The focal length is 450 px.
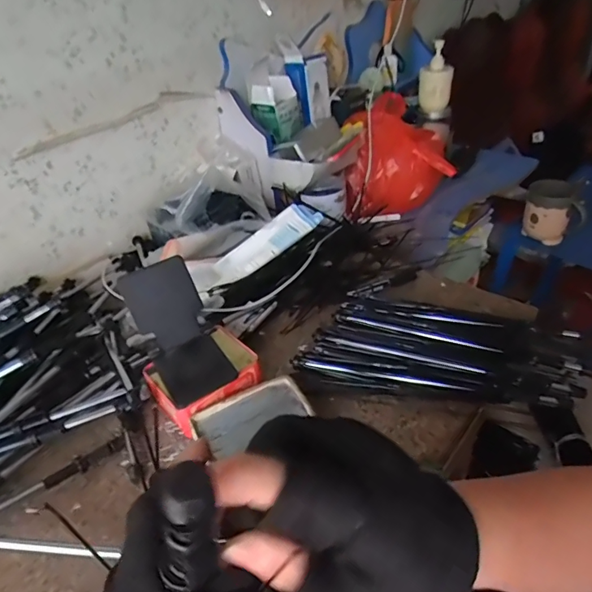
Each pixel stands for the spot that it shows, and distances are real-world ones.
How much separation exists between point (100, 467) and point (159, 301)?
204mm

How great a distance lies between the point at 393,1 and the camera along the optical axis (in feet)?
3.60

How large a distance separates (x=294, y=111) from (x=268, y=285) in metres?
0.41

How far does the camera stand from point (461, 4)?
150.5 cm

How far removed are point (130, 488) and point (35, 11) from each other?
651 mm

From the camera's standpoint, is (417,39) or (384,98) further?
(417,39)

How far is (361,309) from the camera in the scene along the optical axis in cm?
64.1

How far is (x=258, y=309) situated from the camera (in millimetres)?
702

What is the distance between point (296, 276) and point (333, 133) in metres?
0.29

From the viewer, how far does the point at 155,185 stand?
86.3 centimetres

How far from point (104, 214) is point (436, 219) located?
70.9cm

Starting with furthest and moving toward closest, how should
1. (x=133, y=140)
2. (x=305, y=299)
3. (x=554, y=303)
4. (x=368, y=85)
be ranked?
1. (x=554, y=303)
2. (x=368, y=85)
3. (x=133, y=140)
4. (x=305, y=299)

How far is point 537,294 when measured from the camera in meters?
1.43

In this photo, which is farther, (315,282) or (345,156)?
(345,156)

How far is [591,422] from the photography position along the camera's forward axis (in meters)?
1.51

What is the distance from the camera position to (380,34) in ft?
3.82

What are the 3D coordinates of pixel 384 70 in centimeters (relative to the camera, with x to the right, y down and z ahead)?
(23.8, -60.5, 118.9)

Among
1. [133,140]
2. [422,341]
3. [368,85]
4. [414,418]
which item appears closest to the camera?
[414,418]

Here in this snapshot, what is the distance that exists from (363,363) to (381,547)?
1.390 ft

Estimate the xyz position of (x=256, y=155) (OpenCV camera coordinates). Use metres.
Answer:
(-0.078, -0.278, 0.888)

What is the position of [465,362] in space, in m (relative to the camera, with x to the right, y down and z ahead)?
(0.212, 0.083, 0.556)

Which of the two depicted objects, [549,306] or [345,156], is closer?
[345,156]

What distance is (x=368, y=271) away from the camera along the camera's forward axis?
0.76m
